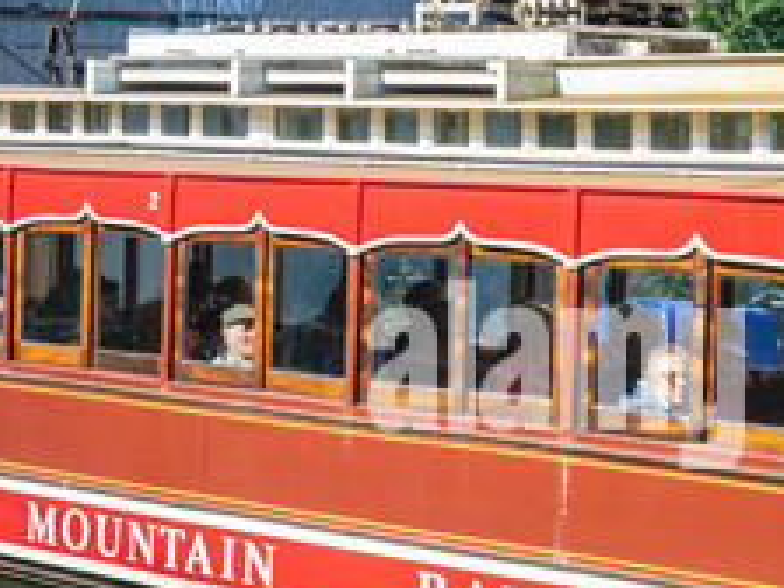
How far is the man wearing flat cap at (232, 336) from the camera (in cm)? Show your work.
Opposite edges: (242, 303), (232, 367)
True size: about 31.0 cm
Apparent size = sqrt((242 - 232)^2 + (367 - 303)^2) = 65 px
Focal length: about 2480 px
Distance from the camera = focal length * true size / apparent size = 2480 * 31.0 / 65 = 1182.8 cm
